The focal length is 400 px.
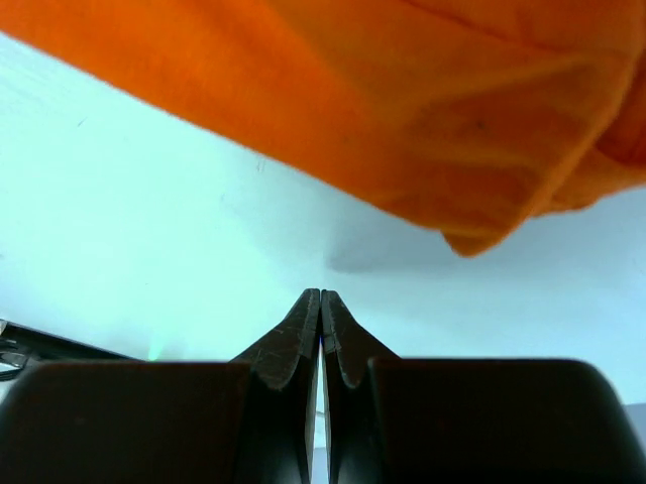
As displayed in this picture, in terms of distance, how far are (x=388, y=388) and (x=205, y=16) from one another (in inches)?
3.24

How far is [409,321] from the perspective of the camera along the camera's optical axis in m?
0.196

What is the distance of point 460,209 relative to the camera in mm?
115

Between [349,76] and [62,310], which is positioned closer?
[349,76]

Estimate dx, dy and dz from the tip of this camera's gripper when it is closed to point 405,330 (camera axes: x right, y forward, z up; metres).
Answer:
(0.044, 0.056, -0.026)

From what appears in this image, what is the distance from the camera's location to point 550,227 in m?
0.128

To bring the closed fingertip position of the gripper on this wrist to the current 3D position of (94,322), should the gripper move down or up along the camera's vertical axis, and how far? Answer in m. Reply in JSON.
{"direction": "down", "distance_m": 0.028}

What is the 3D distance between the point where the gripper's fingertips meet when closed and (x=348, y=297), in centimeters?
3.5

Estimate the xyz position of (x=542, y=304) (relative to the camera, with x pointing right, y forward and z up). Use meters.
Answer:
(0.097, 0.171, -0.028)

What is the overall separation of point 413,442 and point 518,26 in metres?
0.092

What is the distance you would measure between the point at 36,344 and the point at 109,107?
225mm

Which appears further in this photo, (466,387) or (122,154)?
(122,154)

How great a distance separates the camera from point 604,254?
0.138 meters

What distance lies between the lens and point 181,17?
0.268 ft

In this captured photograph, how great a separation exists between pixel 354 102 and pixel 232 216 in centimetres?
6.0

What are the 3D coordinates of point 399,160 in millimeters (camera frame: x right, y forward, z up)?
(22, 111, 22)

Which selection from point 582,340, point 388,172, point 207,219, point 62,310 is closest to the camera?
point 388,172

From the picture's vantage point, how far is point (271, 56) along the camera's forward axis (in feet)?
0.295

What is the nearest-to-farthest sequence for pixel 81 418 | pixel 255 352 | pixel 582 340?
pixel 81 418 < pixel 255 352 < pixel 582 340

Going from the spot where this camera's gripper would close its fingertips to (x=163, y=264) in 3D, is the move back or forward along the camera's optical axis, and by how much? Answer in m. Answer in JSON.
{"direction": "forward", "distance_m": 0.020}

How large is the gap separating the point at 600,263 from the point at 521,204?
5.9 cm

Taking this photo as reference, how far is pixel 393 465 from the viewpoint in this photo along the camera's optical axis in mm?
28

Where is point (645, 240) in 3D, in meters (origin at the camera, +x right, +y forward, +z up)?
(0.108, 0.130, 0.000)

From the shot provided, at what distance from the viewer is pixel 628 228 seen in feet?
0.411

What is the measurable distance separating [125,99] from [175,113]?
0.52 inches

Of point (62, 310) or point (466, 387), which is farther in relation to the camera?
point (62, 310)

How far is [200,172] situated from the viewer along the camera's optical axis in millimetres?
121
